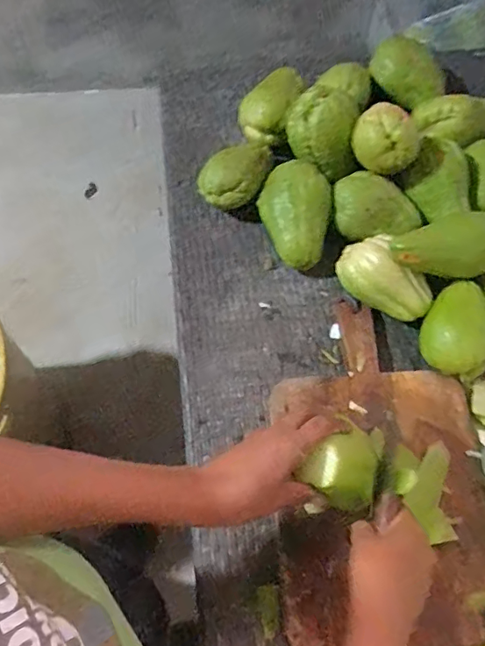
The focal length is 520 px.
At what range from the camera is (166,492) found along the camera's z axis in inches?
15.86

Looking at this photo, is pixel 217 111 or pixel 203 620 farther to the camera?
pixel 217 111

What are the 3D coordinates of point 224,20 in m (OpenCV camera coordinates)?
(-0.053, -0.909, 1.574)

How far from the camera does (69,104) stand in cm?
165.7

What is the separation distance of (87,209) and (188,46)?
594mm

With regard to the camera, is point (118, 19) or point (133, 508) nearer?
point (133, 508)

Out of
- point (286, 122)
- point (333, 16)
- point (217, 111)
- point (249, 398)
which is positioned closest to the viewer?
point (249, 398)

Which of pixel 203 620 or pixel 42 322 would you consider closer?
pixel 203 620

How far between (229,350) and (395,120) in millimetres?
352

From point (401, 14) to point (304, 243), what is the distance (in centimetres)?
127.2

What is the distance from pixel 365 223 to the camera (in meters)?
0.674

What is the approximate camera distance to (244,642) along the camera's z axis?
0.540 m

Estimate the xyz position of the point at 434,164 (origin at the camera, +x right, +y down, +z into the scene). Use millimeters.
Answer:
(253, -209, 689)

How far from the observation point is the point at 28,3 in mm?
1407

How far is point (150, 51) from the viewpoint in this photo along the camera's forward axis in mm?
1622

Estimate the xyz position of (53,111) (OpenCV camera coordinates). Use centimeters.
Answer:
(-59.6, -66.5, 164.3)

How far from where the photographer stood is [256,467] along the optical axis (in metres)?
0.428

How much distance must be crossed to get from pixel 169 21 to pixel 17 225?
77.0 centimetres

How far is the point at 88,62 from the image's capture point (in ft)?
5.432

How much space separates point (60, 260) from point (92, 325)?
0.246 meters

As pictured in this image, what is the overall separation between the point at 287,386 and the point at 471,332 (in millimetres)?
222

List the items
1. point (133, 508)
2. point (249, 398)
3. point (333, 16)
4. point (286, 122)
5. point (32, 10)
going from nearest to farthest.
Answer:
point (133, 508) < point (249, 398) < point (286, 122) < point (32, 10) < point (333, 16)

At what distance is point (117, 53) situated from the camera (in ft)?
5.334
